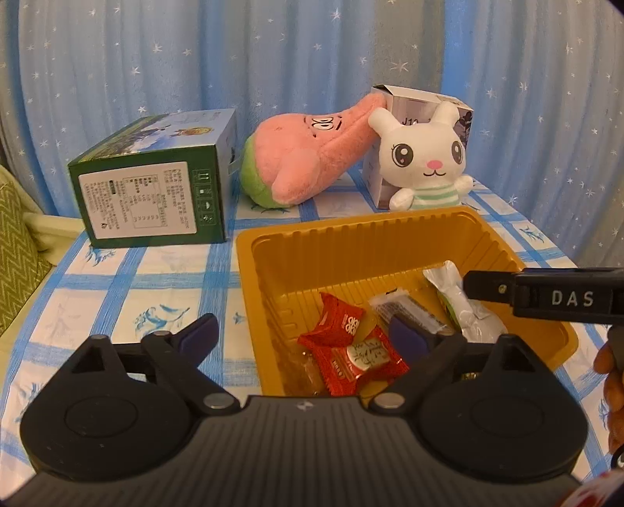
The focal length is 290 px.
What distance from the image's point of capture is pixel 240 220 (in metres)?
0.400

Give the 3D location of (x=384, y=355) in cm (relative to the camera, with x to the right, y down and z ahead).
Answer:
(6.1, 8.3, 20.6)

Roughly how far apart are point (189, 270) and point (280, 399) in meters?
0.277

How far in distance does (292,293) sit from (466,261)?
20.4 centimetres

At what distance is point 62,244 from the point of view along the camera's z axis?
0.712 meters

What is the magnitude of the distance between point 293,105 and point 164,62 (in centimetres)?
32.2

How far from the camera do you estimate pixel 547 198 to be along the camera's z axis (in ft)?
1.855

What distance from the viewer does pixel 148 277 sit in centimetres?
29.5

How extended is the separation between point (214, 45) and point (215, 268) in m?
0.536

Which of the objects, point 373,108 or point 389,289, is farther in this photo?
point 373,108

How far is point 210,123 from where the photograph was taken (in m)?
0.381

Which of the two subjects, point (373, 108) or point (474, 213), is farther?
point (373, 108)

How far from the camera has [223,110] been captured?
1.557ft

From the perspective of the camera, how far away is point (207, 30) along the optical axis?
1.636 ft

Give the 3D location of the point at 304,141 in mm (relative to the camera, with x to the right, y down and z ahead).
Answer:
(1, -143, 376)

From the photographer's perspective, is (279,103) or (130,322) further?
(279,103)

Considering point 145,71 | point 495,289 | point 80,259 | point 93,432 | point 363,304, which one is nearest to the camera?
point 93,432

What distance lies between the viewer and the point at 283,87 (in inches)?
22.40

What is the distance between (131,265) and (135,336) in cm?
11.1

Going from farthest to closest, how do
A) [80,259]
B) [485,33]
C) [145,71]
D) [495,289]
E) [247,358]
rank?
[145,71], [485,33], [80,259], [247,358], [495,289]

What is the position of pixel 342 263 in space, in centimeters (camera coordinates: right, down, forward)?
(3.7, 1.6, 28.3)

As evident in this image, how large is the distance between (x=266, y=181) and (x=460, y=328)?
282 millimetres

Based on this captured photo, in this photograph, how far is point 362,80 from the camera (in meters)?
0.511
